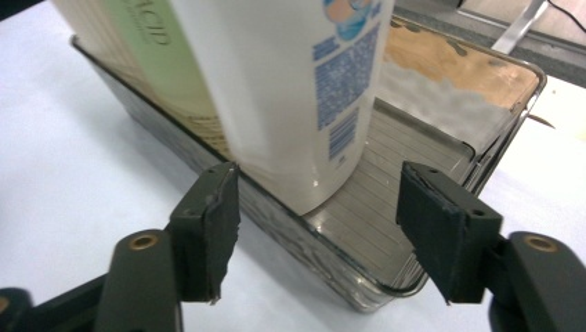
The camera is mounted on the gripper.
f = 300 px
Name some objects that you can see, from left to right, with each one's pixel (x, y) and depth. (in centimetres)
white plastic bottle: [290, 83], 10.9 cm
metal tray: [354, 242], 19.4 cm

